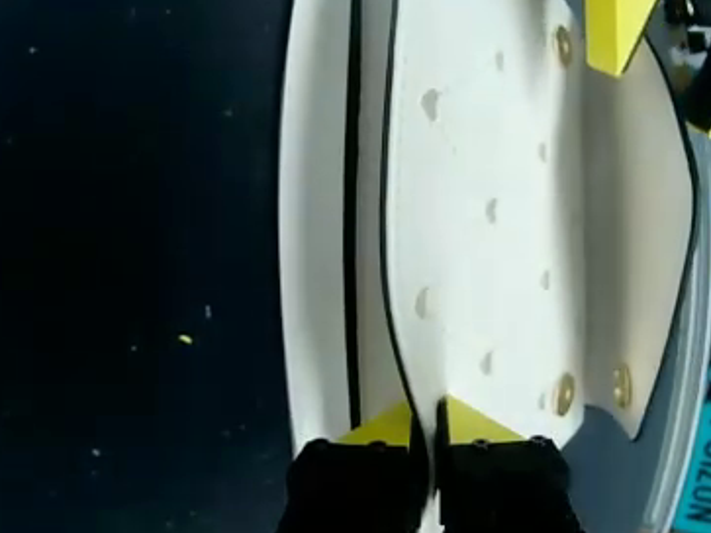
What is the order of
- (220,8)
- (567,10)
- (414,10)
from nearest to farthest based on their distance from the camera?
(414,10)
(220,8)
(567,10)

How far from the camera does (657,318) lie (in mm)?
121

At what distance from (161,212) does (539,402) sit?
0.473 feet

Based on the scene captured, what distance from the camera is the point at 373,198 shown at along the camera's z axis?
132 millimetres

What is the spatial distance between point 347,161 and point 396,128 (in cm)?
5.1

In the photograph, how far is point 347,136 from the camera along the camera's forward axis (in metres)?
0.14

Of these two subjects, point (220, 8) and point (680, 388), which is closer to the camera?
point (220, 8)

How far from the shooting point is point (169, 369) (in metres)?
0.11

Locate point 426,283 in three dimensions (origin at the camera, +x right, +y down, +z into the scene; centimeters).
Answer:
(1.7, 0.4, 9.8)

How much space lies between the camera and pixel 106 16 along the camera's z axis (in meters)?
0.09

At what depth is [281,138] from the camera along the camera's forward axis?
0.411 ft

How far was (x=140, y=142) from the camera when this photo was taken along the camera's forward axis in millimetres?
102

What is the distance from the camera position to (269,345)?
12.7cm

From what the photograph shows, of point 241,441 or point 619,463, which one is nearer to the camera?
point 241,441

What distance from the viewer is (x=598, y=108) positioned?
143 mm

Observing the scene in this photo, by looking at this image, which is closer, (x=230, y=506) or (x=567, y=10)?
(x=230, y=506)

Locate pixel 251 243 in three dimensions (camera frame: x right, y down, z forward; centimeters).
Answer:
(-3.2, -0.6, 12.3)

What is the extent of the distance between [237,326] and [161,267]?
2.9 cm

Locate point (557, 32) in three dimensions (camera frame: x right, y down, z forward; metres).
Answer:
(0.080, -0.097, 0.136)

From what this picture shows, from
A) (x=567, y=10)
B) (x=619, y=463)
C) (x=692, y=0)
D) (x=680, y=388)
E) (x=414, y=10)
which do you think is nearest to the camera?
(x=414, y=10)

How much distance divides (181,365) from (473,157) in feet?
0.33

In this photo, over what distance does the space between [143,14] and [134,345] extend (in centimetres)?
9.5

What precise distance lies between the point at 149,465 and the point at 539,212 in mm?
152
